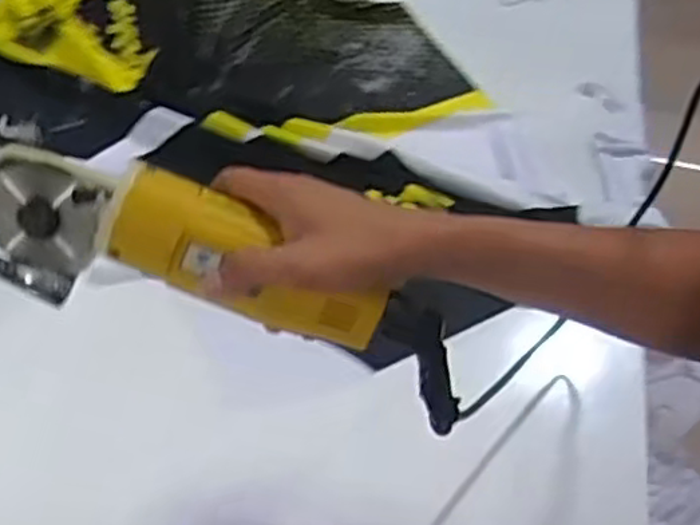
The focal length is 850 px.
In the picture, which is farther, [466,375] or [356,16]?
[356,16]

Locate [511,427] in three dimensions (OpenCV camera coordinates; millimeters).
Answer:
(140, 143, 730)

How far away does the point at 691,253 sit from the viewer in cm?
50.6

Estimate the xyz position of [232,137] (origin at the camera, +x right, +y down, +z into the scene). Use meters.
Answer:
(-0.123, -0.131, 0.899)

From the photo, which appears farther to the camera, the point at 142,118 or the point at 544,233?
the point at 142,118

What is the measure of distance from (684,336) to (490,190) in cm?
38.5

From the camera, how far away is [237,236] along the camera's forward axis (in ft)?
1.620

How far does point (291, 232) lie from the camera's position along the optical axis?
0.484 meters

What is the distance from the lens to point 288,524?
0.639 m

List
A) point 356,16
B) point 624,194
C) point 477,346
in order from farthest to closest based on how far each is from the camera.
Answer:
point 356,16
point 624,194
point 477,346

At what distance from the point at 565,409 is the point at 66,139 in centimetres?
58.7

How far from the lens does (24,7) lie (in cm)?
103.6

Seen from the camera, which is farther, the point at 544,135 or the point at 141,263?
the point at 544,135

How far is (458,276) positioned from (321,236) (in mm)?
89

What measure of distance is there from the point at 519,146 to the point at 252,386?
399 millimetres

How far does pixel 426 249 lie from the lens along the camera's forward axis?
18.99 inches

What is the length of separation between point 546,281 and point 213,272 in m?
0.197

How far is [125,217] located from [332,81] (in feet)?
1.799

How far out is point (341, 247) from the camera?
0.470 meters

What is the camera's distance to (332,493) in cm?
66.3

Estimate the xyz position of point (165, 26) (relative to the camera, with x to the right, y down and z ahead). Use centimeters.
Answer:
(-21.7, -27.7, 100.9)

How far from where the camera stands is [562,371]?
75.8 centimetres

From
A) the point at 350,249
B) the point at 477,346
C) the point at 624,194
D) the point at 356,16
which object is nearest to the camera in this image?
the point at 350,249
